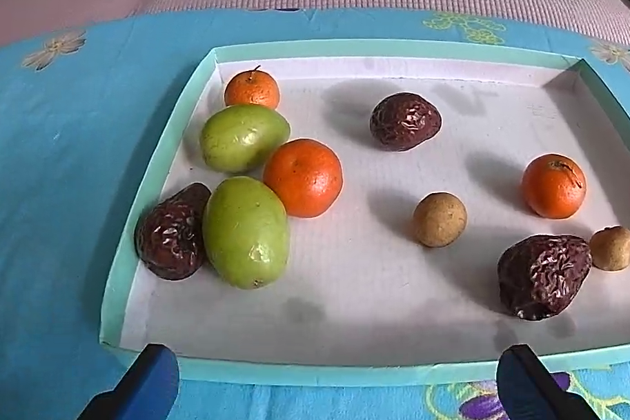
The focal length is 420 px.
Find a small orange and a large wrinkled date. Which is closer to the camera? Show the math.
Small orange: at (303, 174), depth ≈ 18.8 cm
Large wrinkled date: at (404, 121), depth ≈ 21.3 cm
Depths: 18.8 < 21.3
Answer: small orange
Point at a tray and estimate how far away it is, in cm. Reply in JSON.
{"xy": [365, 305], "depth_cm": 18.0}
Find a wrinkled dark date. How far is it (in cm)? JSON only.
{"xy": [542, 274], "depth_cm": 15.8}
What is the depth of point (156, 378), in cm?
9.2
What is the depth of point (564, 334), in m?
0.167
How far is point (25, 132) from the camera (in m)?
0.272
